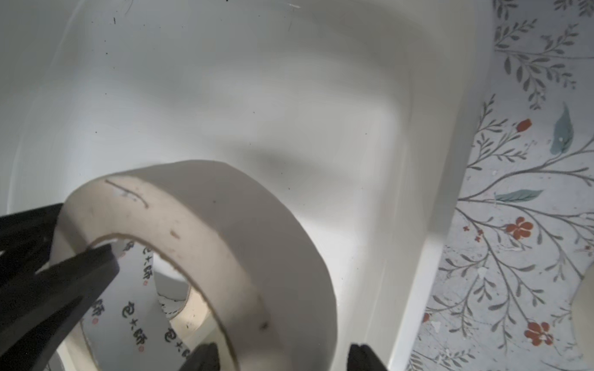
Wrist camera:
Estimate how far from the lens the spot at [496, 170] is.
216 millimeters
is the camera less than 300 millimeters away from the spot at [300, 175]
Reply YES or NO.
YES
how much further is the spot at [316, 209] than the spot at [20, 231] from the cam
144 millimeters
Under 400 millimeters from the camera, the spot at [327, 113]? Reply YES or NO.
YES
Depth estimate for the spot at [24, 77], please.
242 millimeters
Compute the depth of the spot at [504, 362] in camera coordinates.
225 millimeters
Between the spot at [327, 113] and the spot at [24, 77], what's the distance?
261 millimeters
